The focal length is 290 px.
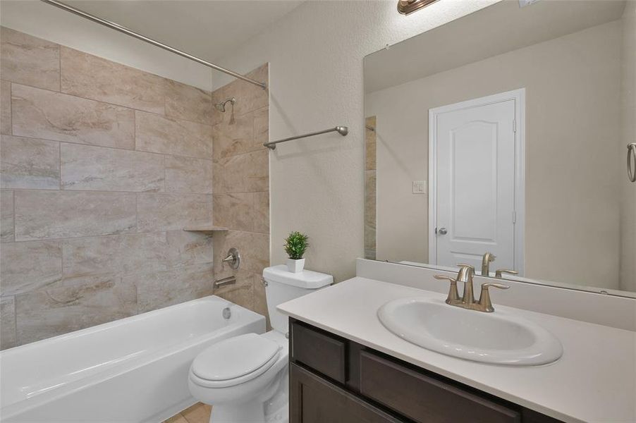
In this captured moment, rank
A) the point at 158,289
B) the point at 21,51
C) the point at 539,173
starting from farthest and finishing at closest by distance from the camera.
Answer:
1. the point at 158,289
2. the point at 21,51
3. the point at 539,173

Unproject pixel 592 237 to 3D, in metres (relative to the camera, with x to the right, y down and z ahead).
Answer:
(0.91, 0.09, 0.96)

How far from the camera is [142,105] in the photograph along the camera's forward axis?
2.21 meters

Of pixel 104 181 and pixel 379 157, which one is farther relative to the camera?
pixel 104 181

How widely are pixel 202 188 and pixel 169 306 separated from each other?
3.37ft

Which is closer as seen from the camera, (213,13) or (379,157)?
(379,157)

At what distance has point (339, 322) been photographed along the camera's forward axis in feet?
3.09

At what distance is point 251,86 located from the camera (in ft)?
7.25

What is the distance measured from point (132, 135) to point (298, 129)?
1.30 meters

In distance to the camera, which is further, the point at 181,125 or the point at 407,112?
the point at 181,125

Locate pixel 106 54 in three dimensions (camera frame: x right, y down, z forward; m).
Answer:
(-1.50, -1.11, 2.04)

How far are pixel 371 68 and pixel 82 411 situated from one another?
217cm

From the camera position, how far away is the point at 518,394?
0.59m

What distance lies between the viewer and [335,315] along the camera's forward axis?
1004 mm

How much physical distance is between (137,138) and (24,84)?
2.10 ft

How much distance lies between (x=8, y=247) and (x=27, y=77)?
1.03m

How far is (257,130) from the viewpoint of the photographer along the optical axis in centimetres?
218

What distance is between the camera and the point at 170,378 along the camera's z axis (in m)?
1.62

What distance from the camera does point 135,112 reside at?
2172mm

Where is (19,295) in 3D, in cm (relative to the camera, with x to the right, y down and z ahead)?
(-181, 51, 174)

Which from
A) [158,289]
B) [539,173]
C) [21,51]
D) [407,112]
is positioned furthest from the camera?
[158,289]

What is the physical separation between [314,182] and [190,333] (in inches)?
64.0

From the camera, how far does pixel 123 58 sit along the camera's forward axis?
6.92ft
